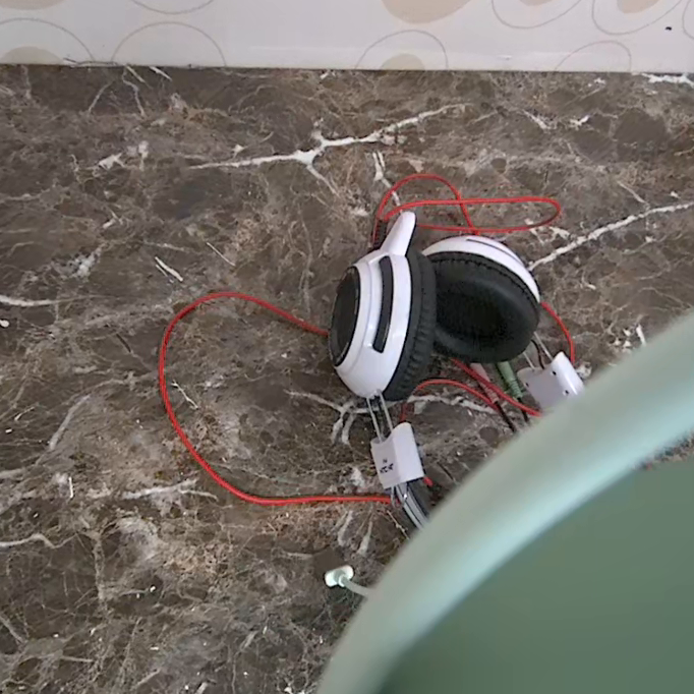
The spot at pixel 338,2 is 56 millimeters above the table.
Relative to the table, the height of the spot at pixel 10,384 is 0 millimeters.
